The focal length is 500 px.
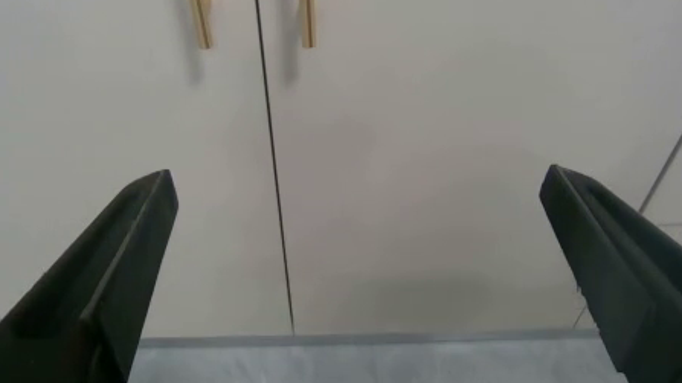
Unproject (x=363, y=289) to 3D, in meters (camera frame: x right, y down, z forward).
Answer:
(0.026, 0.115, 0.585)

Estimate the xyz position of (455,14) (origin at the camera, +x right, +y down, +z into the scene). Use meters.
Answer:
(0.083, -0.130, 0.371)

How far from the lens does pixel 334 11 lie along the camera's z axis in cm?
36.3

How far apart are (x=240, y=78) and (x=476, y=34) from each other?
0.607 ft

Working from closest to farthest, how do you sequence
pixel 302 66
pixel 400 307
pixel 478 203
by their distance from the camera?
1. pixel 302 66
2. pixel 478 203
3. pixel 400 307

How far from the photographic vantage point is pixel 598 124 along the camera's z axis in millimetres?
445

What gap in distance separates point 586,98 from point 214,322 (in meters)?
0.488

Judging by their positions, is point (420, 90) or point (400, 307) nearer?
point (420, 90)

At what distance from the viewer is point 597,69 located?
408mm

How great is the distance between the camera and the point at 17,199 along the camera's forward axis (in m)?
0.467

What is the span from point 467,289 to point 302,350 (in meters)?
0.322

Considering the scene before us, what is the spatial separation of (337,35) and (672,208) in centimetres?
39.8

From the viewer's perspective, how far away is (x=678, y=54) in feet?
1.324

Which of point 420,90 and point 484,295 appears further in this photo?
point 484,295

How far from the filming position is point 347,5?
0.361m

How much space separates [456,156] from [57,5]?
0.342 m

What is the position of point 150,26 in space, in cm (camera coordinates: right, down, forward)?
(-14.1, -12.1, 36.4)

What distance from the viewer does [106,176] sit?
45.4cm

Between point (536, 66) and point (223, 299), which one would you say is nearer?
point (536, 66)

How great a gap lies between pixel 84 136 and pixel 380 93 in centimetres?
25.8

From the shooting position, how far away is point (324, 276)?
0.566 meters

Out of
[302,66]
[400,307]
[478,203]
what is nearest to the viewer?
[302,66]

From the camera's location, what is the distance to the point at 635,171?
0.485 metres
